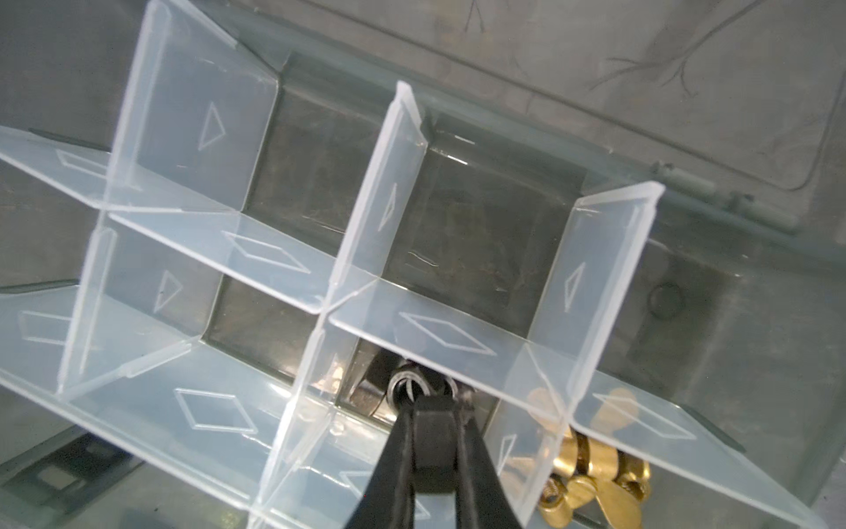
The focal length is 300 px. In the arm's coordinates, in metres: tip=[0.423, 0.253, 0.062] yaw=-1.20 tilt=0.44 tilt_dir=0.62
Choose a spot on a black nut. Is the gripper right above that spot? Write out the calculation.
Black nut: pixel (435, 451)
Where the gripper would land: (430, 426)
Gap right in the image ≈ 0.003 m
Gap up in the image ≈ 0.002 m
Image right, in the arm's axes = (cos(yaw), sin(yaw)) = (cos(-1.20), sin(-1.20)) = (0.362, -0.932)
Image up, in the arm's axes = (-sin(yaw), cos(yaw)) = (0.932, 0.362)
Move = gap right · image right + gap up · image up = 0.003 · (0.362, -0.932) + 0.002 · (0.932, 0.362) = (0.003, -0.002) m
Goal = tip + move = (0.423, 0.253) + (0.003, -0.002) = (0.426, 0.251) m
Distance to move = √(0.003² + (-0.002)²) = 0.004 m
Lined up (within 0.02 m)? 0.004 < 0.02, so yes
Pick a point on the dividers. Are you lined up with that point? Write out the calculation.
Dividers: pixel (439, 340)
Where the gripper would land: (430, 426)
Gap right in the image ≈ 0.003 m
Gap up in the image ≈ 0.024 m
Image right, in the arm's axes = (cos(yaw), sin(yaw)) = (cos(-1.20), sin(-1.20)) = (0.362, -0.932)
Image up, in the arm's axes = (-sin(yaw), cos(yaw)) = (0.932, 0.362)
Move = gap right · image right + gap up · image up = 0.003 · (0.362, -0.932) + 0.024 · (0.932, 0.362) = (0.023, 0.006) m
Goal = tip + move = (0.423, 0.253) + (0.023, 0.006) = (0.446, 0.259) m
Distance to move = √(0.023² + 0.006²) = 0.024 m
Lined up (within 0.02 m)? 0.024 ≥ 0.02, so no
